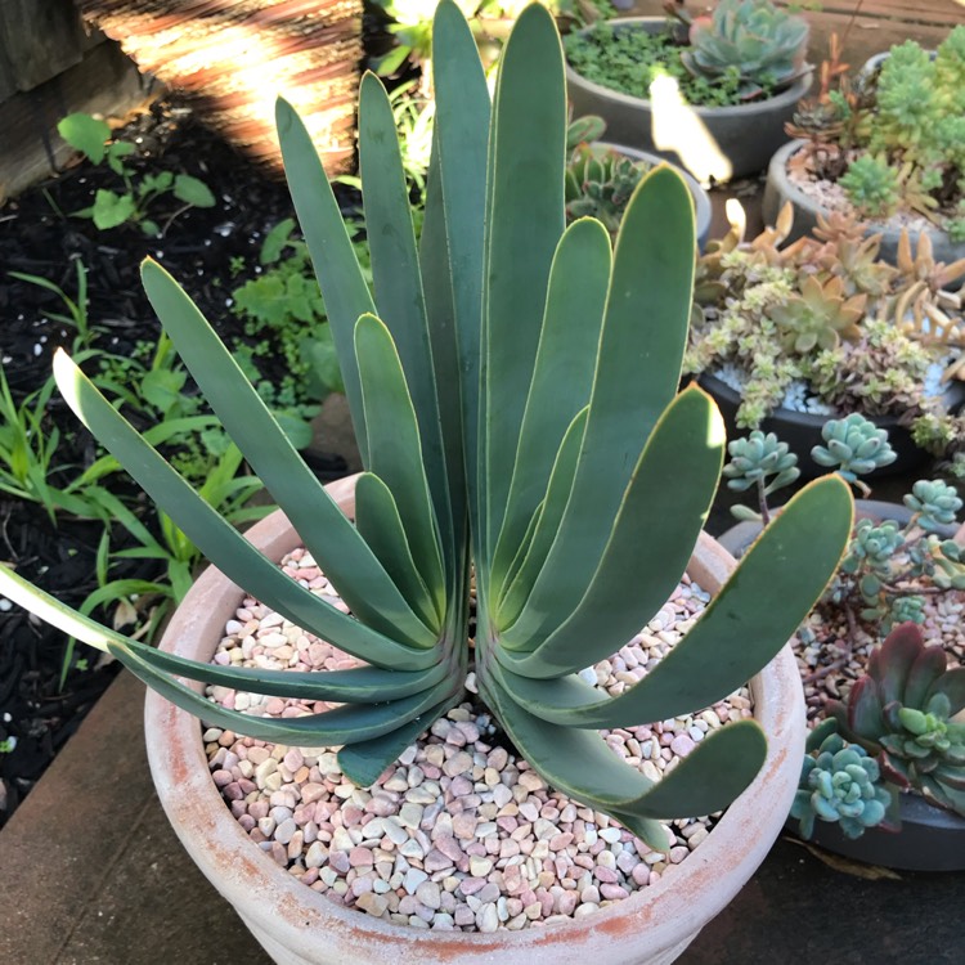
Estimate the camera's range to the thick gray-green leaf at [402, 278]. Answer in a sentence. Answer: The depth is 73.9 cm.
Give me the range from the camera to the green echeveria rosette at [840, 789]. Answer in a sentence. Answer: It's roughly 83.5 cm from the lens.
Which is closer: the potted succulent arrangement at [615, 178], the round cement pot at [721, 122]? Answer in a sentence. Answer: I'd say the potted succulent arrangement.
Please determine how far apart the potted succulent arrangement at [615, 178] and the thick gray-green leaf at [402, 278] are. Answer in a sentence. Answer: The distance is about 46.5 cm.
What's the camera's distance to point [188, 22]? Answer in a sentence. Answer: Its depth is about 123.0 cm.
Q: distance between the green echeveria rosette at [840, 789] and the round cement pot at [721, 122]? Tell me briefly. Answer: ~83.2 cm
